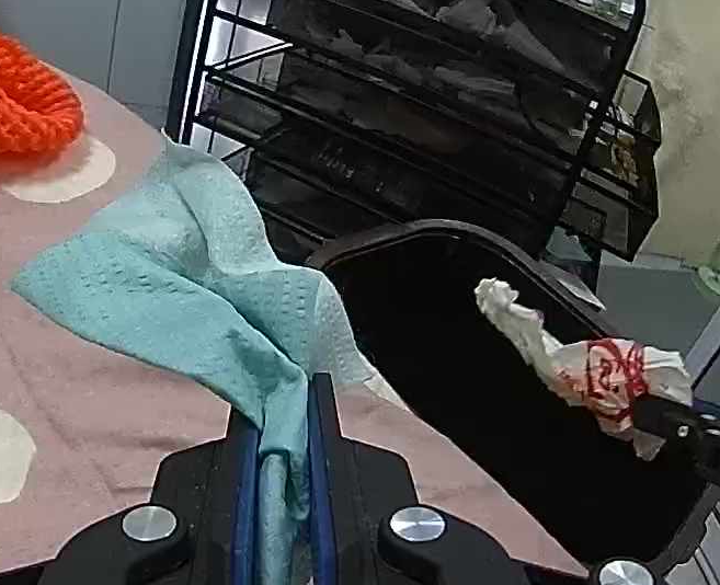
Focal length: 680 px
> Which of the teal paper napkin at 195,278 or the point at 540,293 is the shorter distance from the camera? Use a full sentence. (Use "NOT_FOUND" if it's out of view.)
Of the teal paper napkin at 195,278 and the point at 540,293, the one in front from the camera's view is the teal paper napkin at 195,278.
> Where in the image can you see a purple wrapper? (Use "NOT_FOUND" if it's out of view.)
NOT_FOUND
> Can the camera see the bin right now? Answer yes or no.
yes
